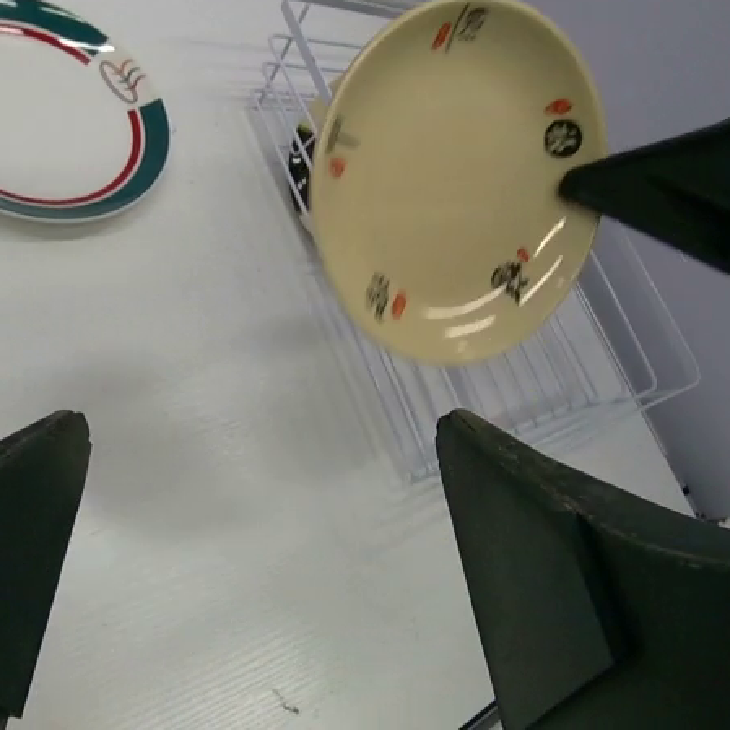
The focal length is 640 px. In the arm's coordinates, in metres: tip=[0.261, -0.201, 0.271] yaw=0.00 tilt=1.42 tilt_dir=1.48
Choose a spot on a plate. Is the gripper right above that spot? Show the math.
Plate: at (20, 108)
Spot straight below the gripper: (52, 579)
Gap right in the picture ≈ -0.079 m
Gap up in the picture ≈ 0.313 m
Picture right, in the arm's axes = (cos(yaw), sin(yaw)) = (cos(0.00), sin(0.00)) = (1.000, 0.000)
Picture up, in the arm's axes = (-sin(yaw), cos(yaw)) = (0.000, 1.000)
Move = gap right × picture right + gap up × picture up = -0.079 × (1.000, 0.000) + 0.313 × (0.000, 1.000) = (-0.079, 0.313) m
Goal = tip + move = (0.261, -0.201) + (-0.079, 0.313) = (0.182, 0.112) m
Distance to move = √((-0.079)² + 0.313²) = 0.323 m
Lined up (within 0.02 m)? 0.323 ≥ 0.02, so no
